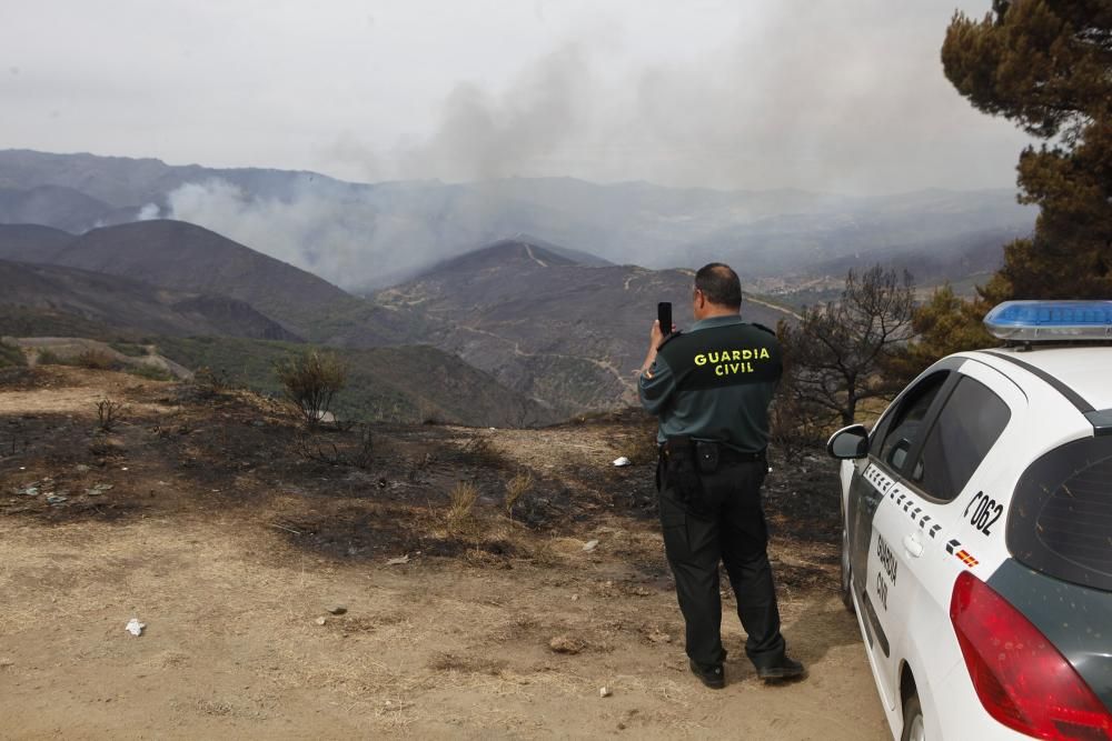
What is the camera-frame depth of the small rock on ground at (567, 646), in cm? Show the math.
Edge pixels: (548, 643), (585, 647)
Actual size parallel to the image plane ≈ 19.8 cm
Apparent size = sqrt((585 - 548)^2 + (647 - 643)^2) = 37 px
Focal length ≈ 720 px
Distance from the camera = focal length * actual size / apparent size = 720 * 19.8 / 37 = 385.3 cm
